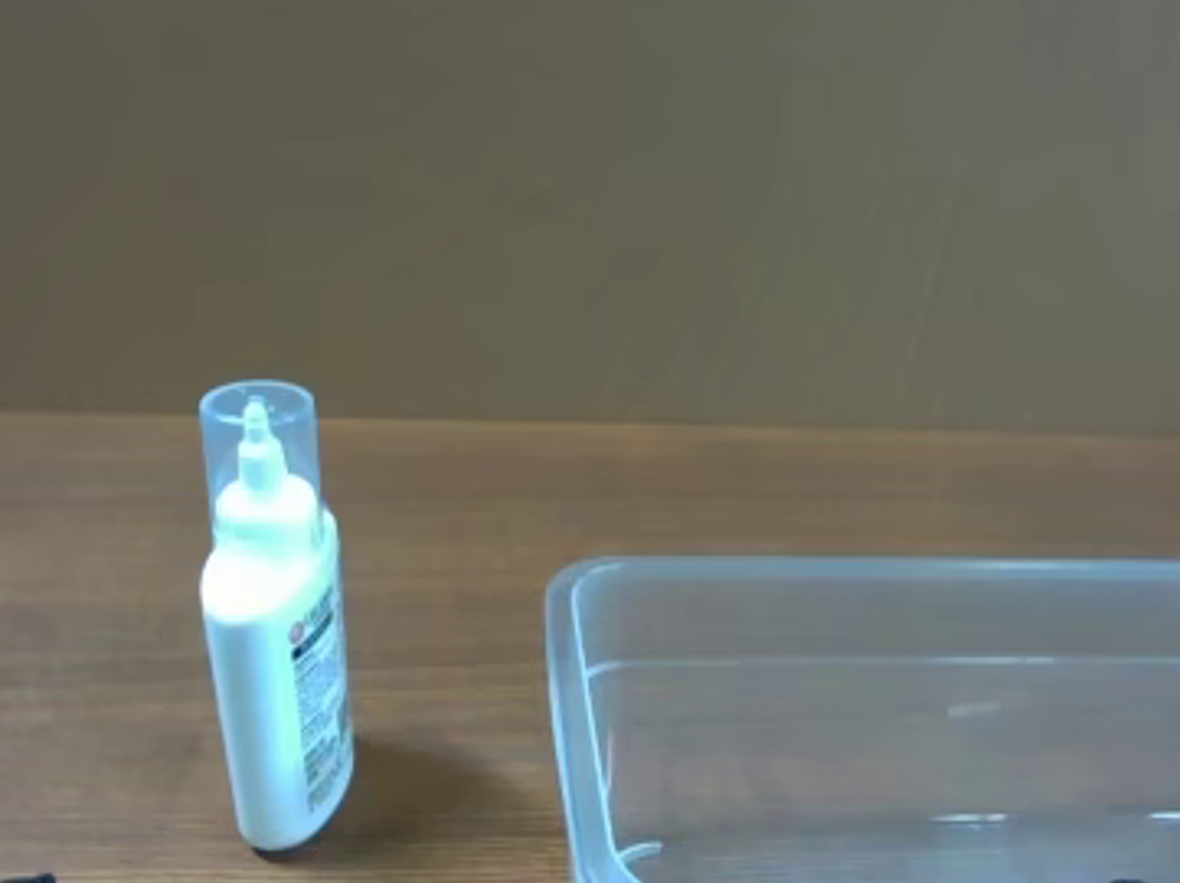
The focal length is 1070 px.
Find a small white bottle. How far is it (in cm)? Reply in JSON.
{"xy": [272, 570], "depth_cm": 28.6}
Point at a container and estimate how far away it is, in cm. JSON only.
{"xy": [897, 747], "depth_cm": 33.8}
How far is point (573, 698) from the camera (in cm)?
24.9
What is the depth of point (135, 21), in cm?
50.6
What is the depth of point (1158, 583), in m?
0.31
